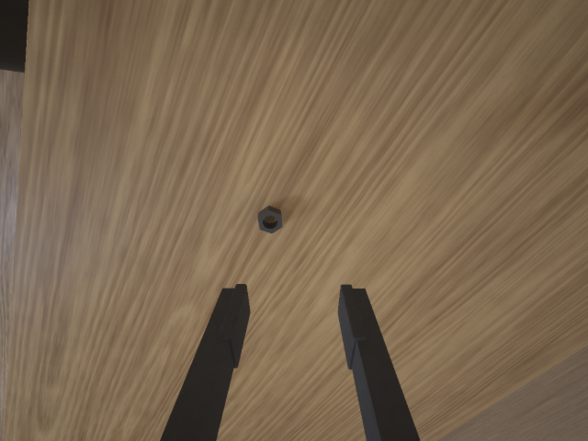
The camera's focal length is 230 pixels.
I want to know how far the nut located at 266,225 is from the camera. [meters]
around 0.192m

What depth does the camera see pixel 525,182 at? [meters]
around 0.198m

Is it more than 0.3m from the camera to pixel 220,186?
no

